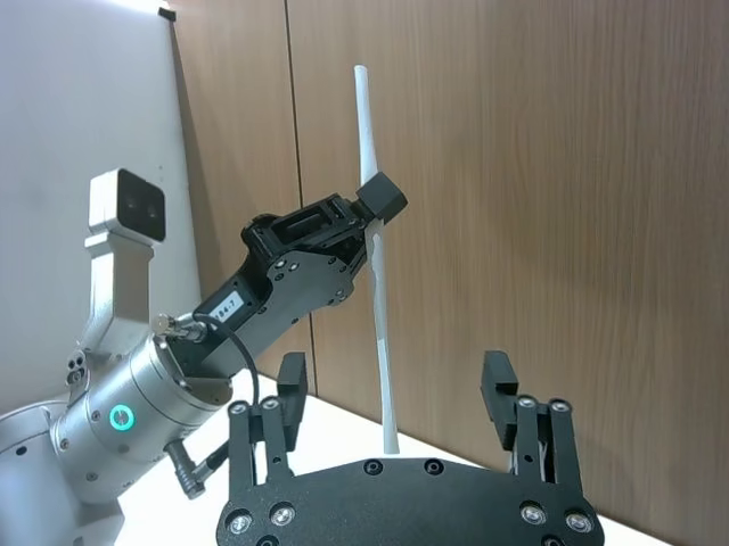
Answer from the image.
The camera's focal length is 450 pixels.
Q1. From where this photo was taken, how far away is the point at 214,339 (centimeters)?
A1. approximately 21.5 cm

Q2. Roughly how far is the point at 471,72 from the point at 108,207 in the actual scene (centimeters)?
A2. approximately 33.9 cm

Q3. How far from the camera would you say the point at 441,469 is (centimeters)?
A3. approximately 11.7 cm

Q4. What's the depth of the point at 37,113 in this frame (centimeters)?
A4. approximately 71.4 cm

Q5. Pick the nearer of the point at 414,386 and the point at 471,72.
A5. the point at 471,72

